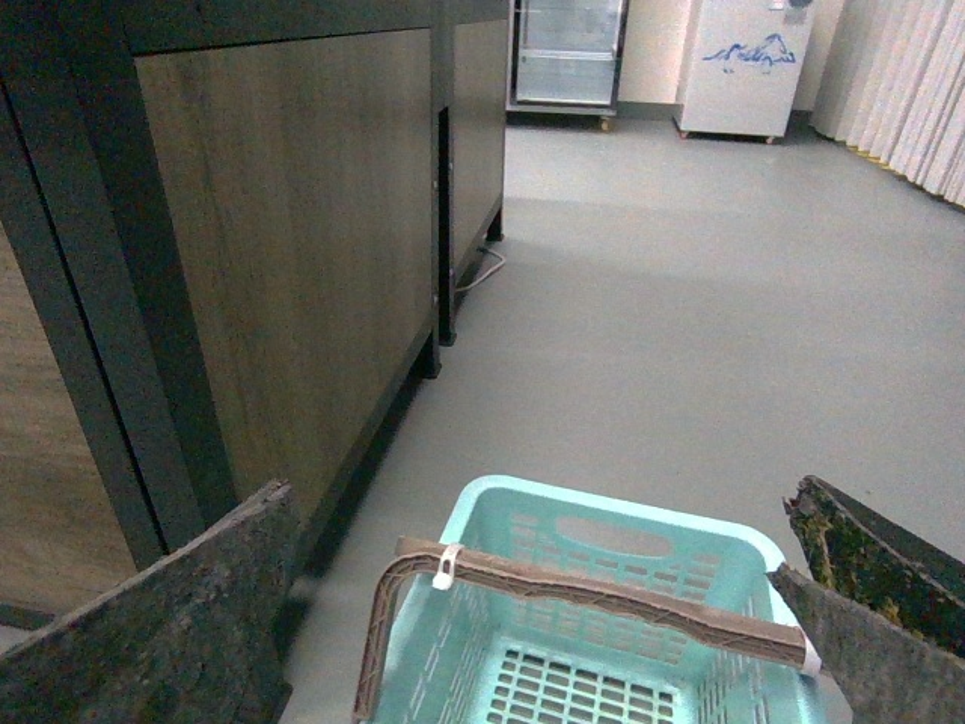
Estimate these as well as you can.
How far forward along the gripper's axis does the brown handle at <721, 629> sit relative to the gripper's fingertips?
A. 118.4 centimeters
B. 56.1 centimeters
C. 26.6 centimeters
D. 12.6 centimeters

D

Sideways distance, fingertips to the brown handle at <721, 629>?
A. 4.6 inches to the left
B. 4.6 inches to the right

B

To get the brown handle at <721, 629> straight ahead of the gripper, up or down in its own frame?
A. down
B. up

A

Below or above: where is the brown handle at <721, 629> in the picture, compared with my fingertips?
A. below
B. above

A

